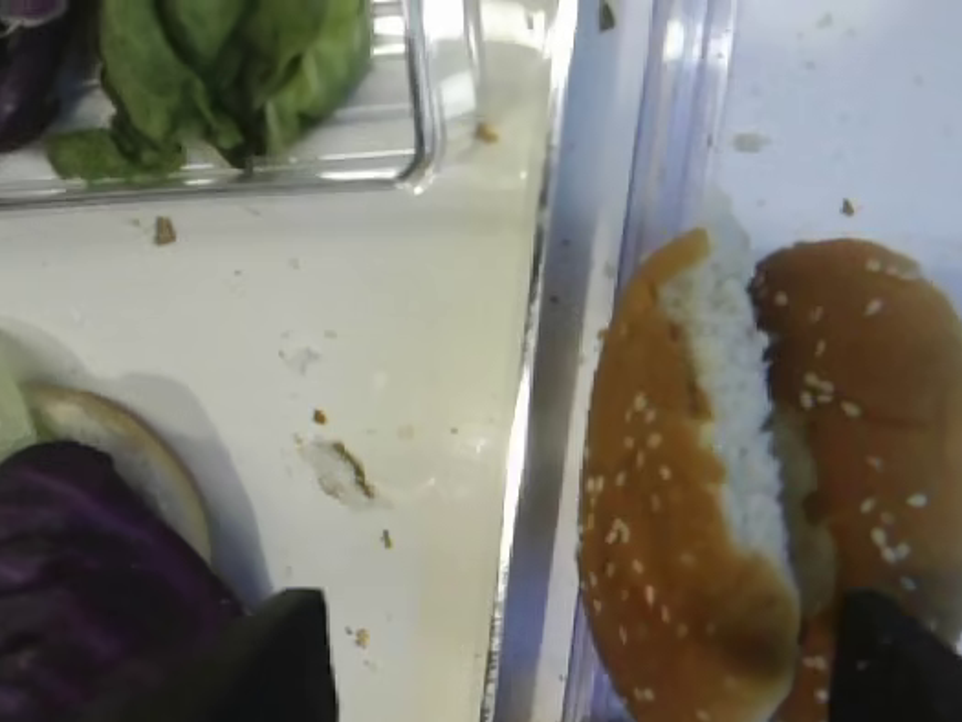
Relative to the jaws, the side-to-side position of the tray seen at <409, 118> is 3.9 centimetres left.
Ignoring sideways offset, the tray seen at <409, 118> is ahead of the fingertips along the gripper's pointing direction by 11.9 centimetres.
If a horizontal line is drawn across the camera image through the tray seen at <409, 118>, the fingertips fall below it.
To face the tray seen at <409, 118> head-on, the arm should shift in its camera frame up.
